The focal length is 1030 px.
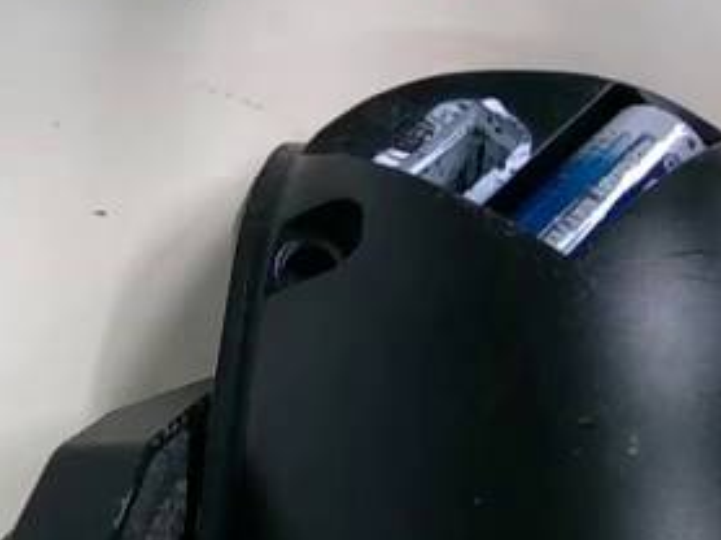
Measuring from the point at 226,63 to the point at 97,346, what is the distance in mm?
48

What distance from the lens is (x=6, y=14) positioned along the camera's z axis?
0.155 m

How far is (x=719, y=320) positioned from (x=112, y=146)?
0.280 ft

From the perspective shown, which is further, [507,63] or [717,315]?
[507,63]

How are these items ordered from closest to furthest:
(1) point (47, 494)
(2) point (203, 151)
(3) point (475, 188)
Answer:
(1) point (47, 494) < (3) point (475, 188) < (2) point (203, 151)

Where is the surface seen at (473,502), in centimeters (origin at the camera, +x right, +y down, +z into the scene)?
(0.8, 1.7, 7.5)

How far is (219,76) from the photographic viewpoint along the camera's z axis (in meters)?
0.145

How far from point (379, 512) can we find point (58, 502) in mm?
23

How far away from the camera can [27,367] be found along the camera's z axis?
11.8 centimetres

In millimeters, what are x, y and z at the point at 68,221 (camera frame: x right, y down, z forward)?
(-36, -6, 131)

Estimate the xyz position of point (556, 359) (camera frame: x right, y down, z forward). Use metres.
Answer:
(0.016, 0.007, 0.081)

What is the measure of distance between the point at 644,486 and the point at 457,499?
0.014m

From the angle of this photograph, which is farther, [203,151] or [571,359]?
[203,151]

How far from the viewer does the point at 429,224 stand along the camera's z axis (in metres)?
0.090

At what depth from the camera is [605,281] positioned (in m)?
0.085

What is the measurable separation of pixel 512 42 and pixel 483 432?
0.084m

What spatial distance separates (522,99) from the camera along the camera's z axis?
0.109 metres

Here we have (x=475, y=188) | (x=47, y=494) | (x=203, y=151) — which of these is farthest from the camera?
(x=203, y=151)

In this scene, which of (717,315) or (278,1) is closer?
(717,315)

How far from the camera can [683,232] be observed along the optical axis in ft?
0.297

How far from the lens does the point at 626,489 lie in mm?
75

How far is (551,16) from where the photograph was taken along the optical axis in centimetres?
15.1

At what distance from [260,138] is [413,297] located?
0.193ft
